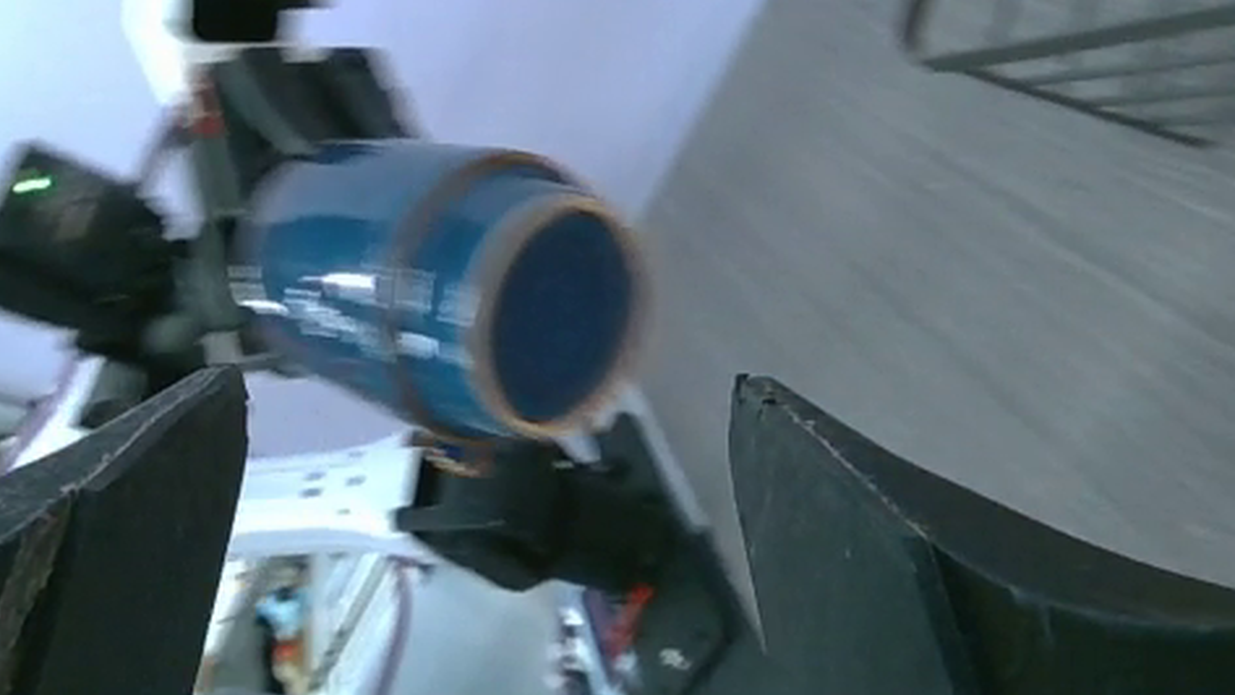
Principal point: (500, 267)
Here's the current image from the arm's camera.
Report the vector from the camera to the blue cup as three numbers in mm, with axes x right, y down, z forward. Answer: (-11, 2, 194)
